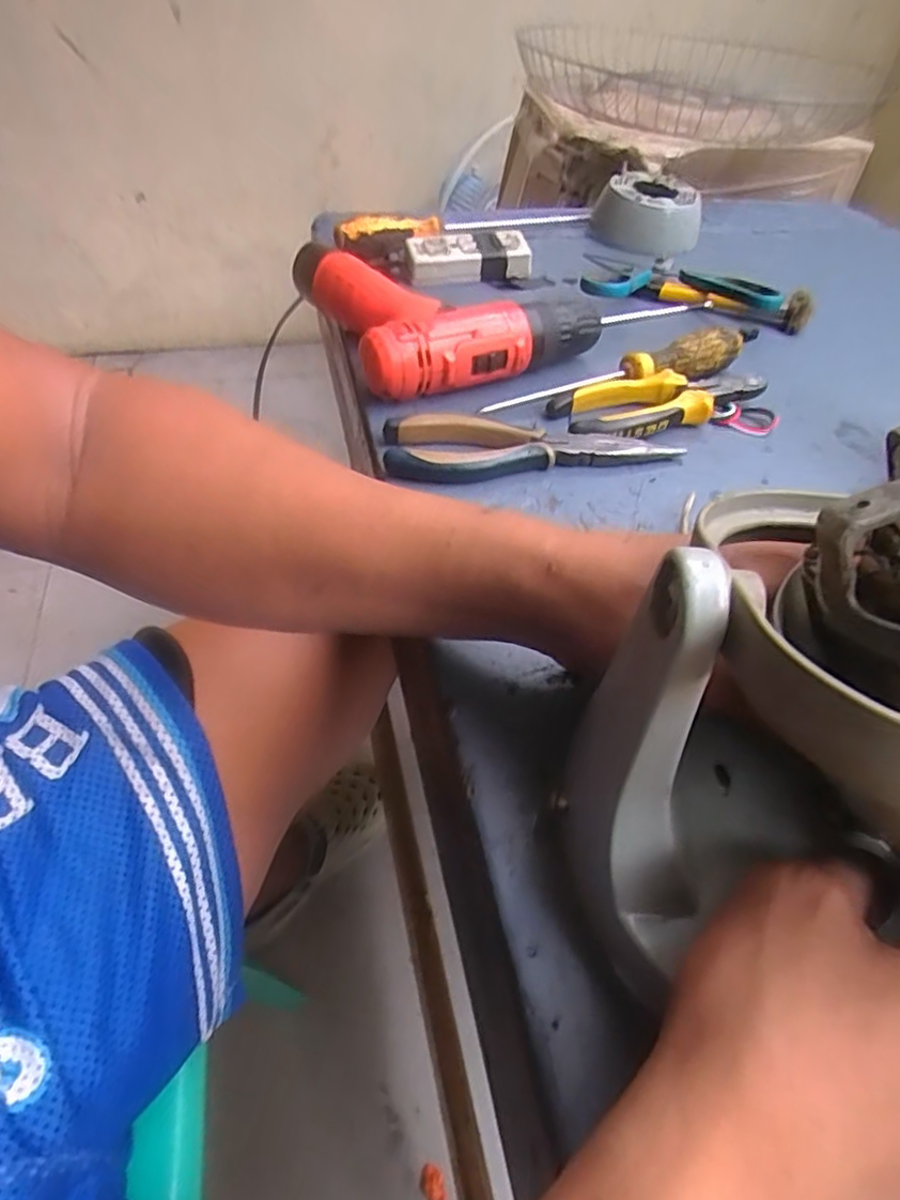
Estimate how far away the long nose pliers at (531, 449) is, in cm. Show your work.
Edges: (384, 447), (686, 449)
Actual span across the view ≈ 19.2 cm
Span in pixels = sqrt((686 - 384)^2 + (449 - 447)^2) = 302 px
Focal length ≈ 690 px
Depth = focal length * actual span / span in pixels = 690 * 19.2 / 302 = 43.9 cm
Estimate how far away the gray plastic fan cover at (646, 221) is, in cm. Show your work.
Edges: (590, 216), (701, 215)
Actual span across the view ≈ 11.7 cm
Span in pixels = sqrt((701 - 590)^2 + (216 - 215)^2) = 111 px
Depth = focal length * actual span / span in pixels = 690 * 11.7 / 111 = 72.7 cm
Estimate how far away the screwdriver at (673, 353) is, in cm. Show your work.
Edges: (492, 413), (749, 328)
Actual span across the view ≈ 19.4 cm
Span in pixels = sqrt((749 - 492)^2 + (413 - 328)^2) = 271 px
Depth = focal length * actual span / span in pixels = 690 * 19.4 / 271 = 49.4 cm
